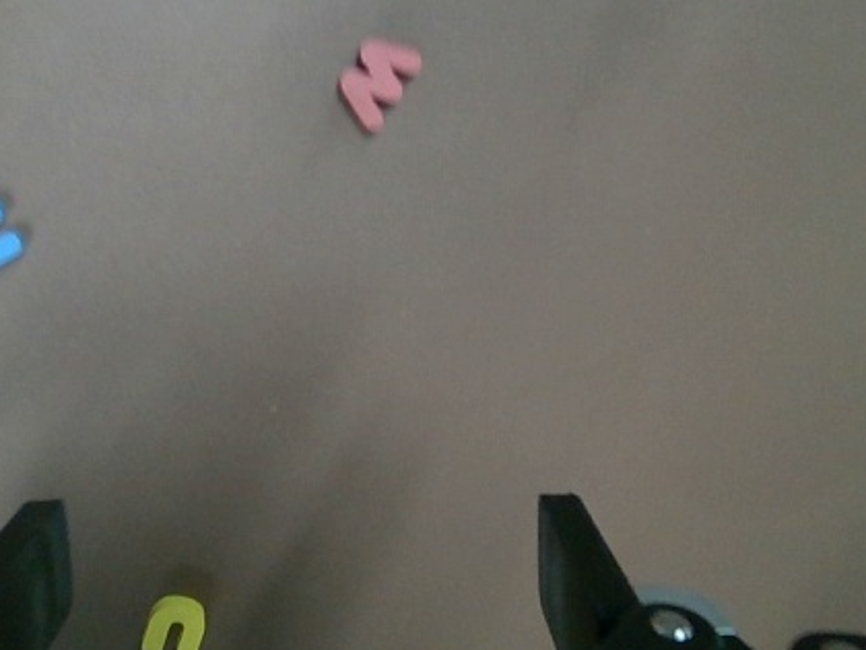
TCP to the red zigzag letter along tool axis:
16.6 cm
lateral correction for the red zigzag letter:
Right
